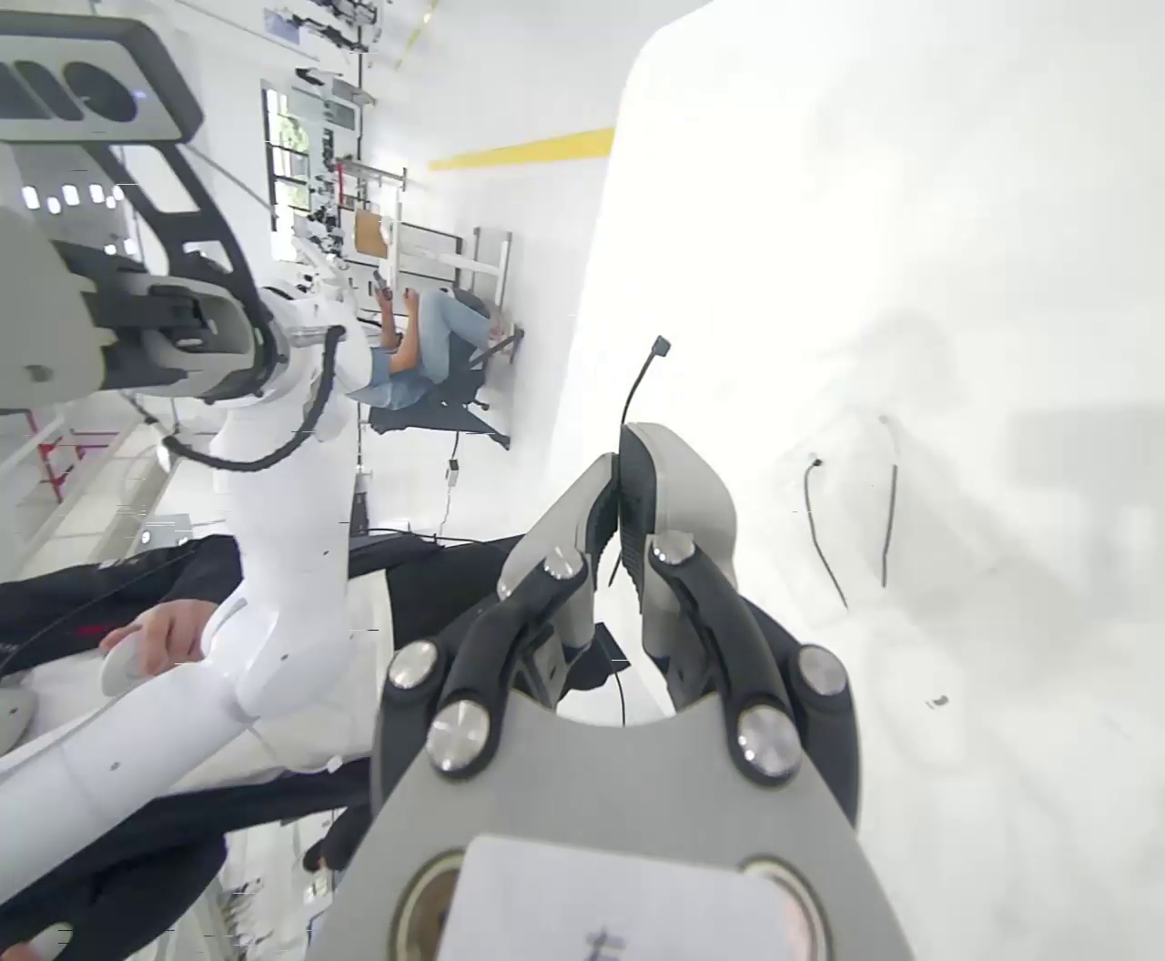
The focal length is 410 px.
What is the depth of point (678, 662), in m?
0.085
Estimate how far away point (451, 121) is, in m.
3.539
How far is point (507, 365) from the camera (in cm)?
254.2
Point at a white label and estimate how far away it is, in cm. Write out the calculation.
Pixel: (528, 899)
Edge pixels: (454, 898), (792, 898)
Size in pixels = 792 − 454 = 338 px
True size ≈ 3.9 cm
Depth = focal length × true size / size in pixels = 410 × 3.9 / 338 = 4.7 cm
